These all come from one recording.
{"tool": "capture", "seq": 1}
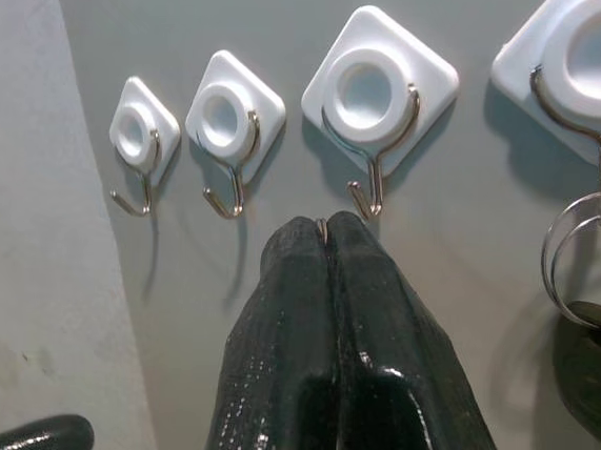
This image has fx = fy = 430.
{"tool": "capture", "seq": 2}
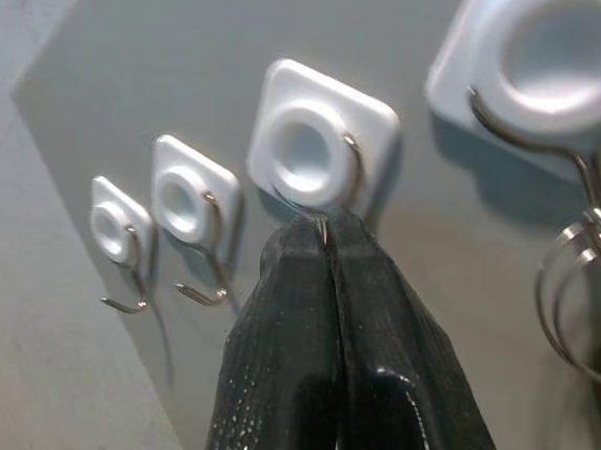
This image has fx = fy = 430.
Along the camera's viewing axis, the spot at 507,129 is 3.5 in out.
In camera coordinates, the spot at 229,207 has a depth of 5.9 in.
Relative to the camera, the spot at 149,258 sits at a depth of 7.9 in.
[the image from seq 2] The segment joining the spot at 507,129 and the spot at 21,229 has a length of 13.0 in.
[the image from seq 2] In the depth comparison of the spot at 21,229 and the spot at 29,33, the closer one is the spot at 29,33.
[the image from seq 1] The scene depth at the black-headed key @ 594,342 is 4.5 in.
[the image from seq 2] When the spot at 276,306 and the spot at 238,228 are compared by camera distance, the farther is the spot at 238,228.
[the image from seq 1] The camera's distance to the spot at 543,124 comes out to 4.4 in.
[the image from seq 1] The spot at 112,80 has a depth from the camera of 8.6 in.
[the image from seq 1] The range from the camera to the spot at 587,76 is 4.0 in.
